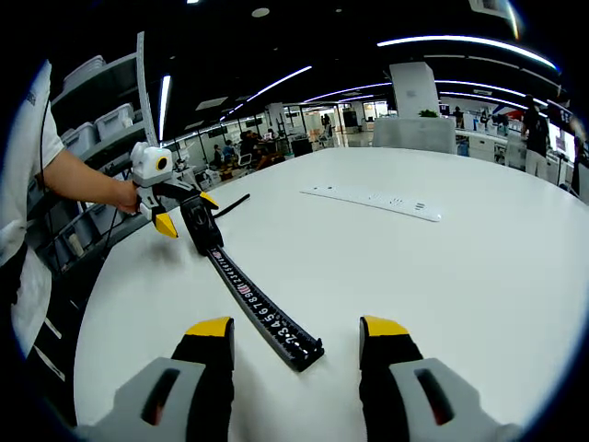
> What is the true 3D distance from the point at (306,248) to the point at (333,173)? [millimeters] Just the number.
346
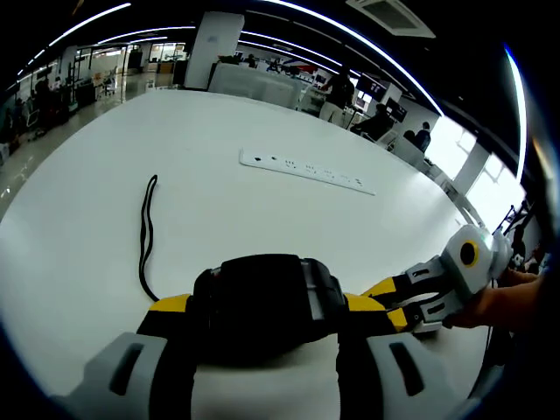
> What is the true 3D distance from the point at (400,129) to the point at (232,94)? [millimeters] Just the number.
5664
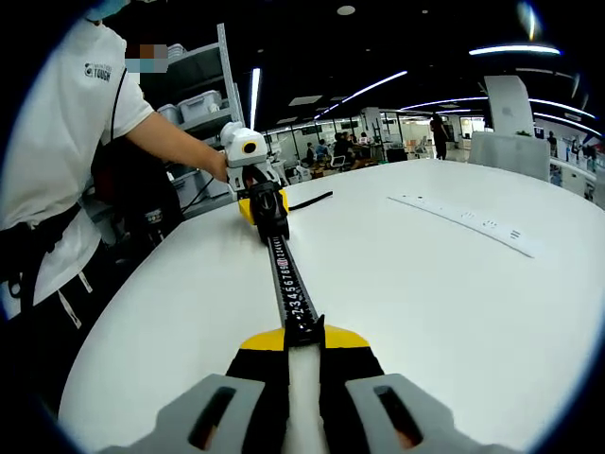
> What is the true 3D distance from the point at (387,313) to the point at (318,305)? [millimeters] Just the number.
56
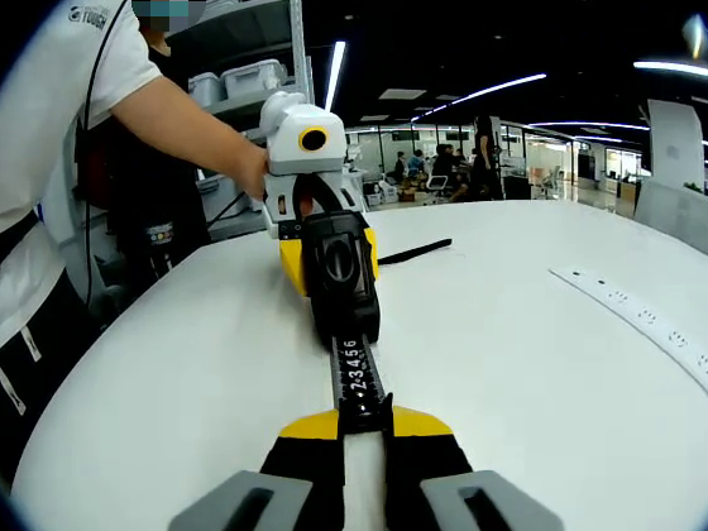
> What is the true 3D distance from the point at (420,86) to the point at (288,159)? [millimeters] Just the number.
5469
